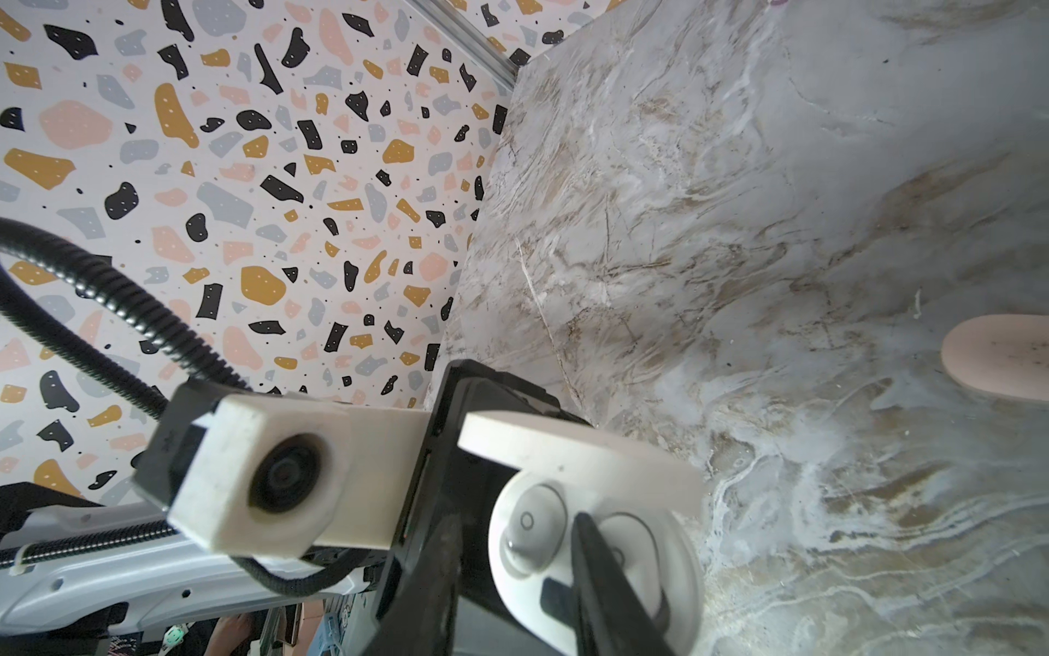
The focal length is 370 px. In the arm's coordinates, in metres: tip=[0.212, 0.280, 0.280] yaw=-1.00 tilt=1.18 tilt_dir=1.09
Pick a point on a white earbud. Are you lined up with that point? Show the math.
White earbud: at (530, 528)
Spot straight below the gripper: (546, 533)
Gap right in the image ≈ -0.005 m
Gap up in the image ≈ 0.001 m
Image right, in the arm's axes = (cos(yaw), sin(yaw)) = (cos(-1.00), sin(-1.00)) = (0.540, -0.841)
Image up, in the arm's axes = (-sin(yaw), cos(yaw)) = (0.841, 0.540)
Move = gap right × image right + gap up × image up = -0.005 × (0.540, -0.841) + 0.001 × (0.841, 0.540) = (-0.002, 0.005) m
Goal = tip + move = (0.212, 0.280) + (-0.002, 0.005) = (0.210, 0.285) m
Length of the move = √((-0.002)² + 0.005²) = 0.005 m
Lined up (within 0.02 m)? 0.005 < 0.02, so yes
